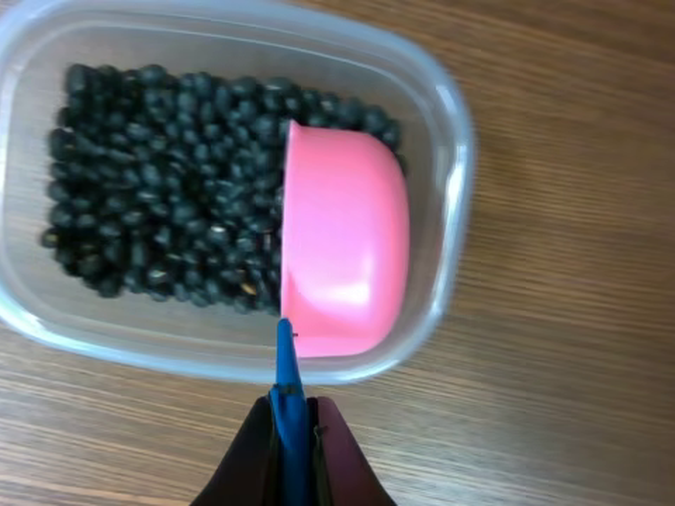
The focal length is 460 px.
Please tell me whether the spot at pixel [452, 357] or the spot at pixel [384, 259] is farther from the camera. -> the spot at pixel [452, 357]
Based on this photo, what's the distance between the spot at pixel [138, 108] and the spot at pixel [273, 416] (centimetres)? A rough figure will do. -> 13 centimeters
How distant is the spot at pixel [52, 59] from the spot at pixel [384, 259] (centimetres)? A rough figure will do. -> 13 centimeters
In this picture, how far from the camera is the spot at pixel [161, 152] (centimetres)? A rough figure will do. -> 17 centimeters
